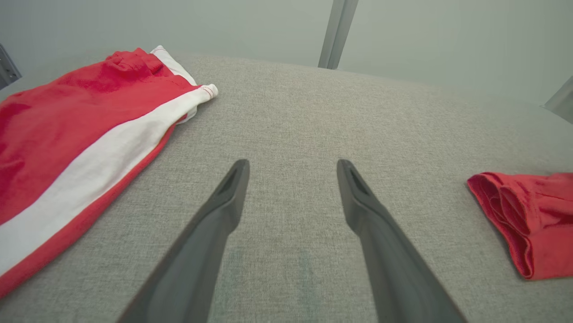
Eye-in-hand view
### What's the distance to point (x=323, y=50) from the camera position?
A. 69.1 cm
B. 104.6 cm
A.

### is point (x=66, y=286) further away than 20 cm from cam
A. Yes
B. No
B.

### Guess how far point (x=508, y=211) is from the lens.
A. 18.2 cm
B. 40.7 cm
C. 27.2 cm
A.

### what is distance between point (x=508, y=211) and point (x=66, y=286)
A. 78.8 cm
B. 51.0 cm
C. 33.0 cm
C.

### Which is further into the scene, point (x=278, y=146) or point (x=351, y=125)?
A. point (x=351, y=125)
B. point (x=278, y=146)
A.

